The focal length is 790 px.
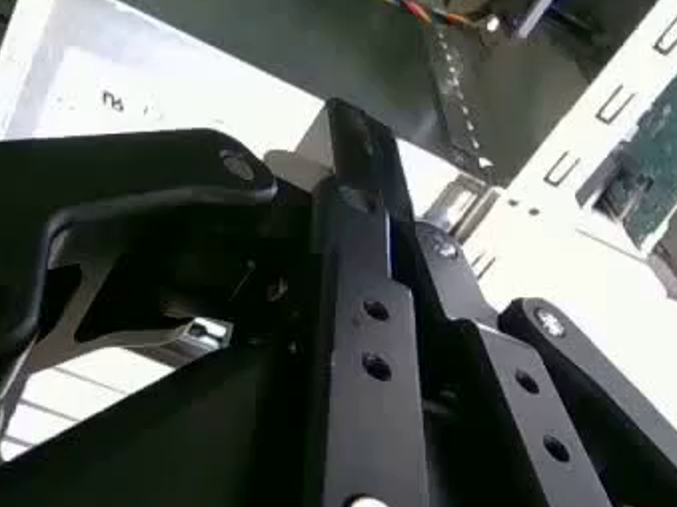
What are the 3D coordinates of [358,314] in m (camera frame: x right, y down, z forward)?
(0.002, 0.007, 0.090)

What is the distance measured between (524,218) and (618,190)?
161 mm

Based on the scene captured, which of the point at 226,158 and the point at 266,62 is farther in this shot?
the point at 266,62

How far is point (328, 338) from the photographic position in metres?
0.09

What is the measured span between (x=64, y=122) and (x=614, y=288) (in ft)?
1.13

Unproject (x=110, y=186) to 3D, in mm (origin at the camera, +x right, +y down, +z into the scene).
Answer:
(-27, -8, 93)

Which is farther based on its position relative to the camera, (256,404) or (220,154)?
(220,154)

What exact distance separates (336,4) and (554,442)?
0.740 ft

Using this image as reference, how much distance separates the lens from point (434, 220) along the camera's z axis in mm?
238

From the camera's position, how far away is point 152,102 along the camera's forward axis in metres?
0.22

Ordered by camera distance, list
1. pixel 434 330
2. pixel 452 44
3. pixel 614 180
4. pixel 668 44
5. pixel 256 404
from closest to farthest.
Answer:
1. pixel 256 404
2. pixel 434 330
3. pixel 668 44
4. pixel 452 44
5. pixel 614 180

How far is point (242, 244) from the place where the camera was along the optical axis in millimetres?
110

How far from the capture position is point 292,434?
7.7 centimetres

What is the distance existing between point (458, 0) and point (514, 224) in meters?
0.14

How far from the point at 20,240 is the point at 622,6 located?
0.17 metres

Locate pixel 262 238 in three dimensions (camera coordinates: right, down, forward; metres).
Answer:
(-0.011, -0.002, 0.111)

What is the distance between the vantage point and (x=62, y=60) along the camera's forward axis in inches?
8.20

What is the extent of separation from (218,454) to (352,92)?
0.17 m

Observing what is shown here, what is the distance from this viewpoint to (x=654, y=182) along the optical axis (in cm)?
34.1

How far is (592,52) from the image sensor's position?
20.3 cm

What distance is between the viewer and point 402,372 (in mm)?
85

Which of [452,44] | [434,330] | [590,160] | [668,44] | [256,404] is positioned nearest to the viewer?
[256,404]

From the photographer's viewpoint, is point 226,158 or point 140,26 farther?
point 140,26
